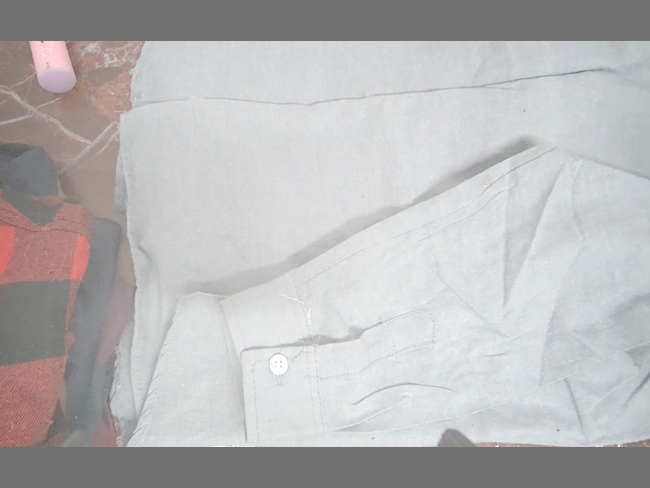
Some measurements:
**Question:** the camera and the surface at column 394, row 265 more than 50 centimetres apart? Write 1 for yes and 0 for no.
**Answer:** 0

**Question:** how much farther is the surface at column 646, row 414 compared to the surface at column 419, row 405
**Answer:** 4.1 centimetres

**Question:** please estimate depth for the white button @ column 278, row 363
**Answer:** 22.7 centimetres

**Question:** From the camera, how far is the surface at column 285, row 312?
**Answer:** 23.3 centimetres

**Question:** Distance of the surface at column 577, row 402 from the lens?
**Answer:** 29.3 centimetres

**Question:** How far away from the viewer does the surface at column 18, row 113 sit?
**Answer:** 23.8 centimetres

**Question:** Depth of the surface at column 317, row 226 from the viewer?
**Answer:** 26.2 centimetres

